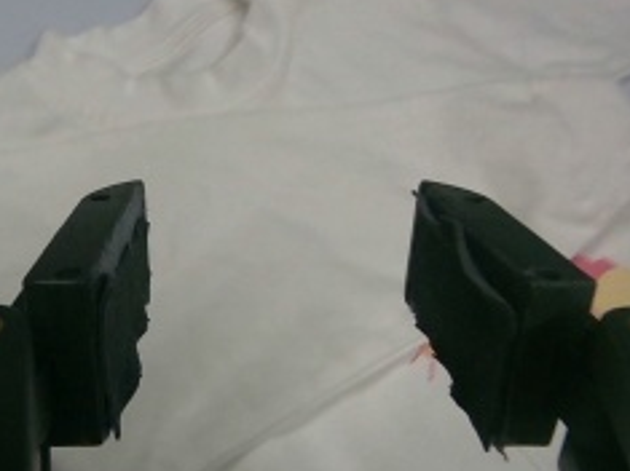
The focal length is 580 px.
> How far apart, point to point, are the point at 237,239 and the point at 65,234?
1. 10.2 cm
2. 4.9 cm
1
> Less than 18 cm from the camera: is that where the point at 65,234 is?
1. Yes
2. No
1
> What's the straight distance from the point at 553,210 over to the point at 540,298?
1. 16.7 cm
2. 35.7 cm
1
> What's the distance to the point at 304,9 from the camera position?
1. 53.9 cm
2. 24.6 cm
2
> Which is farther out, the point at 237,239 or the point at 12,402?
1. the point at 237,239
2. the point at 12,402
1
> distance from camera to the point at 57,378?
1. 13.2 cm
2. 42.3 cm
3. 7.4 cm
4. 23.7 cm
3
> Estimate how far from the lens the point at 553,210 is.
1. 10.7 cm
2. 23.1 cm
2
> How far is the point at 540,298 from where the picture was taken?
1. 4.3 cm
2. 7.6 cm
2
